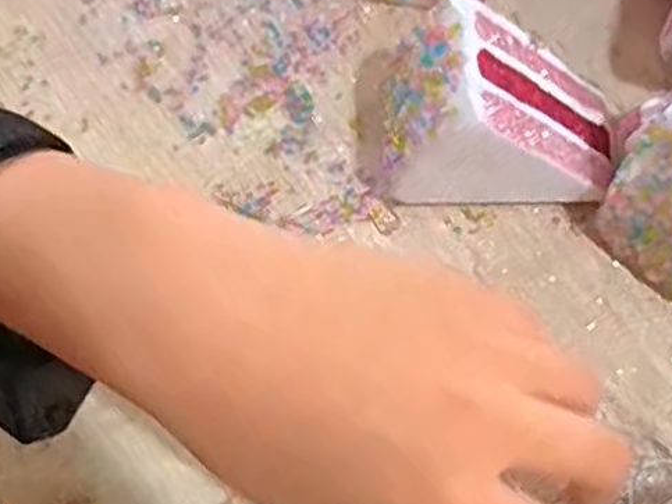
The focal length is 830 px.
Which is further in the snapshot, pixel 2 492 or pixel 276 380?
pixel 2 492

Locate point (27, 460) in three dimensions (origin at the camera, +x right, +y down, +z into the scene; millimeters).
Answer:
(-103, 70, 288)

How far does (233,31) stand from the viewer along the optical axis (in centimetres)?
34.6

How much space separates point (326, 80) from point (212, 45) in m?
0.048

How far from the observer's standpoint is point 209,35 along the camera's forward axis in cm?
34.5

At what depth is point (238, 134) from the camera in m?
0.329

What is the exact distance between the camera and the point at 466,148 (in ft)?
0.896

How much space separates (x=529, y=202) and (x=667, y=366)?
79 mm

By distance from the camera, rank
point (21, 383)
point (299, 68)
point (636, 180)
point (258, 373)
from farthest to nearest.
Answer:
1. point (299, 68)
2. point (636, 180)
3. point (21, 383)
4. point (258, 373)

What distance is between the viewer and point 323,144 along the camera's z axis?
0.327 m

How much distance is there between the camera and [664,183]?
0.270 m

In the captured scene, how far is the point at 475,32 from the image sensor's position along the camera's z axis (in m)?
0.268

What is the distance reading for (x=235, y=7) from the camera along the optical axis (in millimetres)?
351

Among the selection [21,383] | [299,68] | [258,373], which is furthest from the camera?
[299,68]

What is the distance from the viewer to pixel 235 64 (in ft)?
1.116

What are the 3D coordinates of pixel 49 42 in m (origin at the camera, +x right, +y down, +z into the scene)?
(-0.113, -0.083, 0.346)

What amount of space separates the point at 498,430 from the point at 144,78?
21.2 cm

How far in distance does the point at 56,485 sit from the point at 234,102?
0.154 meters

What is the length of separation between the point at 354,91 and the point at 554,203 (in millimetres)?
91

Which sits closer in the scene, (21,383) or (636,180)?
(21,383)

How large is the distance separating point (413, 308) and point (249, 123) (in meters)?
0.150

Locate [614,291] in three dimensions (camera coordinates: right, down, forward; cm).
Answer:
(10.4, 1.5, 30.4)
